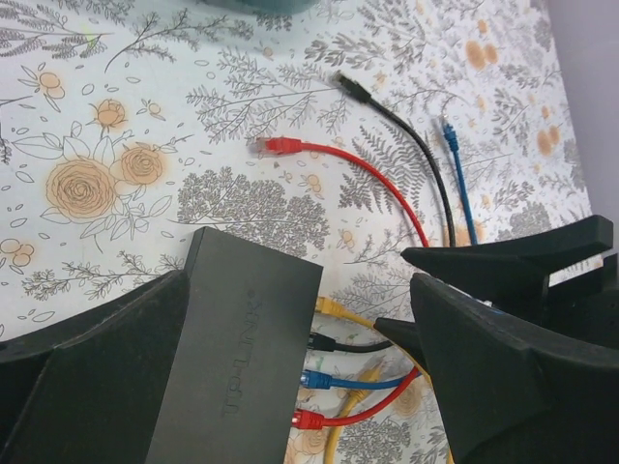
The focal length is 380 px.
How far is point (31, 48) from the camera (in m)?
0.24
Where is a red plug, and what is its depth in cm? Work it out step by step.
Position in the image: (280, 145)
Opposite edges: (256, 145), (301, 145)
Size in the image = 301 - 256 = 45 px
Real size ~ 3.9 cm
Distance = focal length * real size / size in the image = 380 * 3.9 / 45 = 32.9 cm
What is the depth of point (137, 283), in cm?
25.2
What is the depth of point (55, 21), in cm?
24.5
